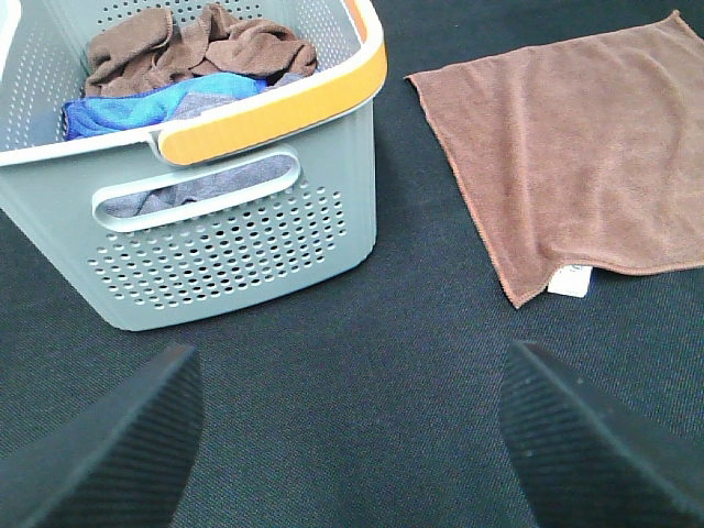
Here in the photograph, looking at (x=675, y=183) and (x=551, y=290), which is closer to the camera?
(x=551, y=290)

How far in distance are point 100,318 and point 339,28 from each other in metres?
0.303

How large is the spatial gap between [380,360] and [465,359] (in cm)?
6.2

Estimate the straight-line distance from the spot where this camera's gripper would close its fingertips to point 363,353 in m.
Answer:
0.285

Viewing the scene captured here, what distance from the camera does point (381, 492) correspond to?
339 millimetres

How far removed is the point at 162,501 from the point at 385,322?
0.324 metres

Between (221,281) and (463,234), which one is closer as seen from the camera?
(221,281)

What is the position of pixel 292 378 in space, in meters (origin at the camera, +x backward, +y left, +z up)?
(-0.393, 0.042, -0.101)

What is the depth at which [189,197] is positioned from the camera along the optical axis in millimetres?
366

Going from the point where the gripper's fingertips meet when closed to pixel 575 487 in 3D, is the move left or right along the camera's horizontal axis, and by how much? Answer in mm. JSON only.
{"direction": "right", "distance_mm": 36}

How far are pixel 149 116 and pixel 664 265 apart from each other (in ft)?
1.449

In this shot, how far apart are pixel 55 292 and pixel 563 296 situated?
41.5 cm

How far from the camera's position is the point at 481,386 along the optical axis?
376mm

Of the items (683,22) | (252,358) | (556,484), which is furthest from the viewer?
(683,22)

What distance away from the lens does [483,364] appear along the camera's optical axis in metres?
0.387

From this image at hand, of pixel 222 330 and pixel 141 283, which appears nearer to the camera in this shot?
pixel 141 283

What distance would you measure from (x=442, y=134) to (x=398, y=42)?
18.6cm

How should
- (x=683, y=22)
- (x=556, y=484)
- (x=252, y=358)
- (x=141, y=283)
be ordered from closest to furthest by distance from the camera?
1. (x=556, y=484)
2. (x=141, y=283)
3. (x=252, y=358)
4. (x=683, y=22)

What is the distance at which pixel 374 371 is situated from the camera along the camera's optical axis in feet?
1.282

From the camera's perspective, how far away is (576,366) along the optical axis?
0.380 meters

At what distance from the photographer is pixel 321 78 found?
0.961 ft

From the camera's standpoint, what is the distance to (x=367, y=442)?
0.359 m

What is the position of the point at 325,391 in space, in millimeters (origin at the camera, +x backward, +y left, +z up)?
(-385, 18, -107)

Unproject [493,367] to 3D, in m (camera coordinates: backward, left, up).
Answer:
(-0.384, -0.101, -0.090)

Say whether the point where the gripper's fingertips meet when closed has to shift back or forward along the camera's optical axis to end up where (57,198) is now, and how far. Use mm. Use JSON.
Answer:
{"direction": "forward", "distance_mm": 183}

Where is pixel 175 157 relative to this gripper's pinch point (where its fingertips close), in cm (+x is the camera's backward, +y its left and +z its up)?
(-16.8, 9.2, 7.5)

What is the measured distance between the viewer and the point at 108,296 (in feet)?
1.253
